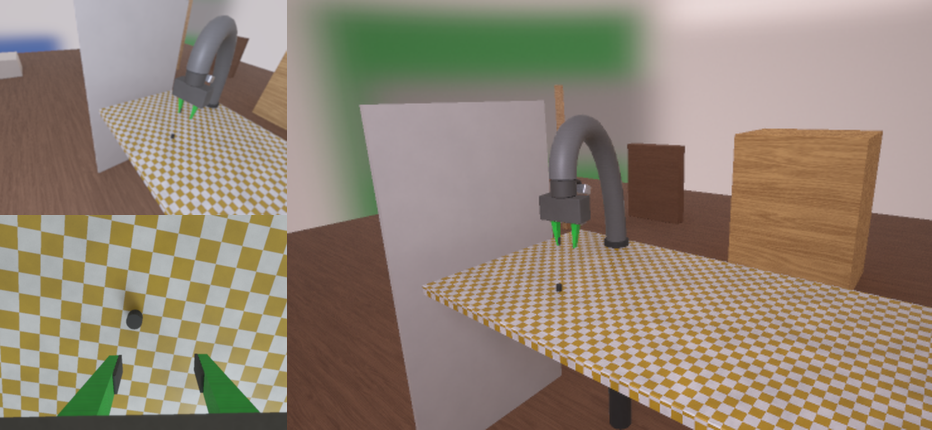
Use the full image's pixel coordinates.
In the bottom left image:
How far are the pincers' tips from the cap? Answer in a sentence.
The cap is located 11.2 centimetres from the end effector's fingertips.
